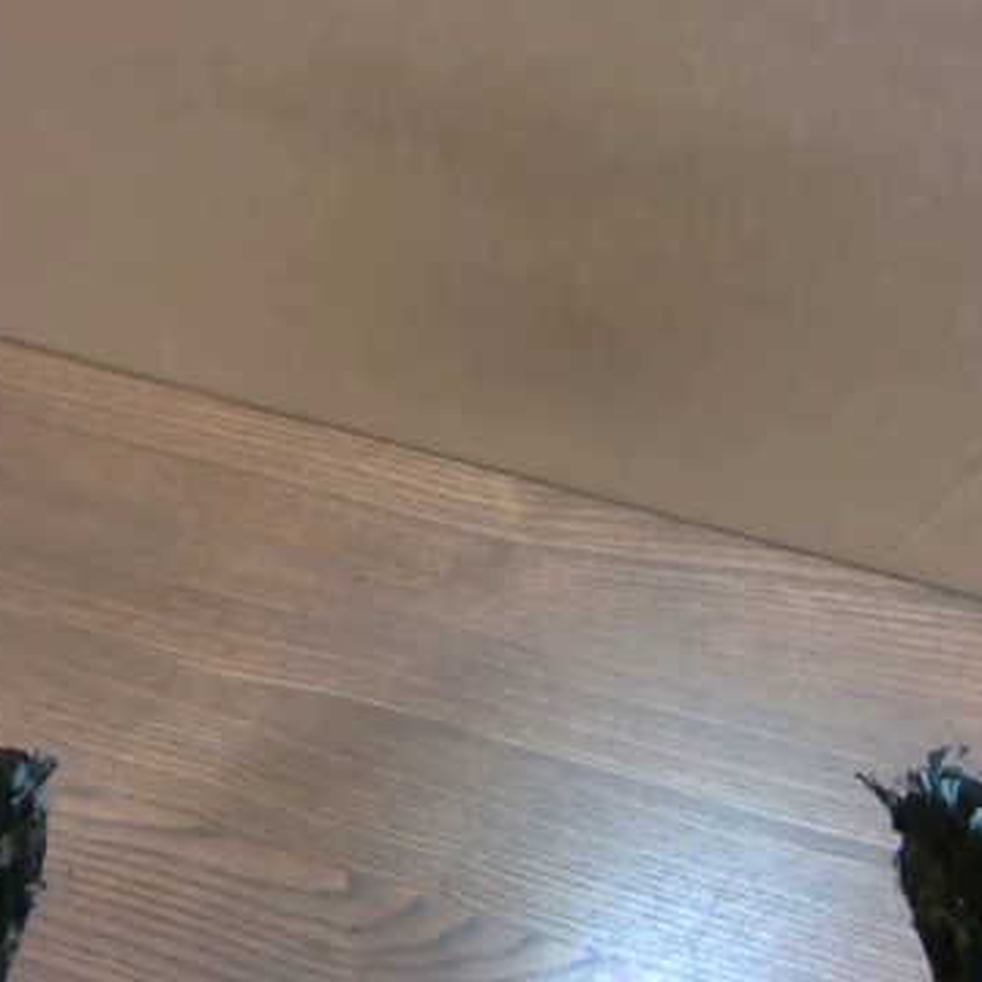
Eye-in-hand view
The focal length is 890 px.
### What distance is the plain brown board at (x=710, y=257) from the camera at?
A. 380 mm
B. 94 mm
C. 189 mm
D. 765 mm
A. 380 mm

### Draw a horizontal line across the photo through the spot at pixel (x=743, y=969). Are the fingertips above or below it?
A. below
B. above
B. above

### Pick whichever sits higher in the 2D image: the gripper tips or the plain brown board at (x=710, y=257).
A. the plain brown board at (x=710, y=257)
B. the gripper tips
A. the plain brown board at (x=710, y=257)

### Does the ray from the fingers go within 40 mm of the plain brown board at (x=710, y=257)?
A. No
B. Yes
A. No

